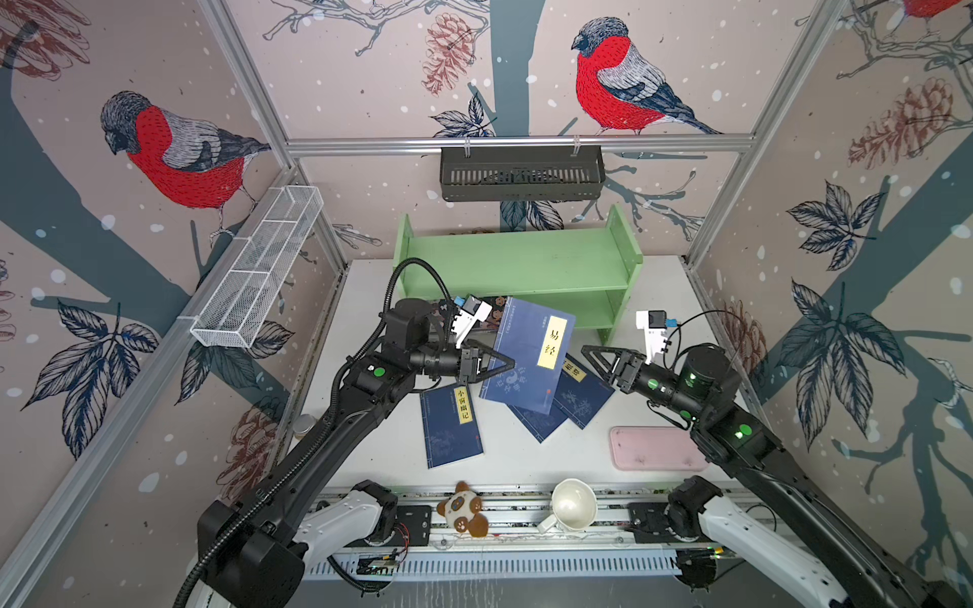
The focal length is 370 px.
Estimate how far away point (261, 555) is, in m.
0.367
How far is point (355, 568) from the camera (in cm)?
70.5
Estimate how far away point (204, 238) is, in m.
0.721
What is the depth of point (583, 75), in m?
0.853
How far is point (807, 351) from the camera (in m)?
0.797
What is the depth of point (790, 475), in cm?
47.4
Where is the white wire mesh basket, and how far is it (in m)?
(239, 305), 0.725 m
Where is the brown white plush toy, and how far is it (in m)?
(462, 510), 0.734 m
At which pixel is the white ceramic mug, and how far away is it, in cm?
(574, 502), 75.8 cm
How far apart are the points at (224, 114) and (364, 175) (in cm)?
32.8
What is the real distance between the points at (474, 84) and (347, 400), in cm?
74.6
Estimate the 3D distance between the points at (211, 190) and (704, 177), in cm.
119.9
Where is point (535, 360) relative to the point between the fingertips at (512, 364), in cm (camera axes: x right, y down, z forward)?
4.1, -0.7, -0.2
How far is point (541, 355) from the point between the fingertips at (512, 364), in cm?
5.3
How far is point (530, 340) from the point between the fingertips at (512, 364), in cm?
5.5
